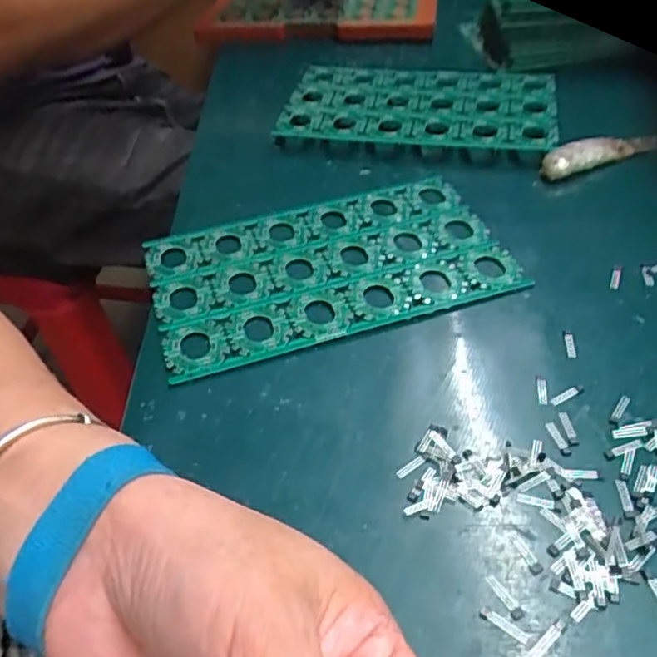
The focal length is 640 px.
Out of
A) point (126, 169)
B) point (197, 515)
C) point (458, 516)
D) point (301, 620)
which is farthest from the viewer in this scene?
point (126, 169)

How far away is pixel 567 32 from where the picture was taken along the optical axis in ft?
2.21

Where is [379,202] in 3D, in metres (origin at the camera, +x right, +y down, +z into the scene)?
(0.035, -0.085, 0.431)

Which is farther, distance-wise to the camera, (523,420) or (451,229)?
(451,229)

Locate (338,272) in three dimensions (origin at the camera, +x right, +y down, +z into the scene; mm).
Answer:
(6, -33, 375)

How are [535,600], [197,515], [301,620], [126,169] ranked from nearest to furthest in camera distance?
[301,620]
[197,515]
[535,600]
[126,169]

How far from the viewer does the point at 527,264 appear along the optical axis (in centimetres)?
37.7

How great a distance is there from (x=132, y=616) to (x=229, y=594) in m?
0.03

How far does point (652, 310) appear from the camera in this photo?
34.6 cm

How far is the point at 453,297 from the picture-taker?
1.173 ft

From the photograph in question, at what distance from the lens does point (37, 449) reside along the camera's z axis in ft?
0.69

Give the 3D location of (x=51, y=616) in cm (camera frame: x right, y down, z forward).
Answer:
(-7.7, 8.0, 17.7)

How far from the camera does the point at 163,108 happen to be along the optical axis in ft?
2.88

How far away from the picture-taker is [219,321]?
0.35 m

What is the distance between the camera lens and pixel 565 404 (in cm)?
29.9

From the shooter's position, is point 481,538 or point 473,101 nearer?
point 481,538

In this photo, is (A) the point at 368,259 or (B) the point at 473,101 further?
(B) the point at 473,101

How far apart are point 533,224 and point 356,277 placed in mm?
133

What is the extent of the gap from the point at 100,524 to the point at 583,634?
17.0 cm

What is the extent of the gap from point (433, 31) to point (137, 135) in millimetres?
357

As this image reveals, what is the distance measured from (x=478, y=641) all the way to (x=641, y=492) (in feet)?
0.32

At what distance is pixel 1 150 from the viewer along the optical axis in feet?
2.28

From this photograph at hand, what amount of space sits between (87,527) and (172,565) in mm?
34
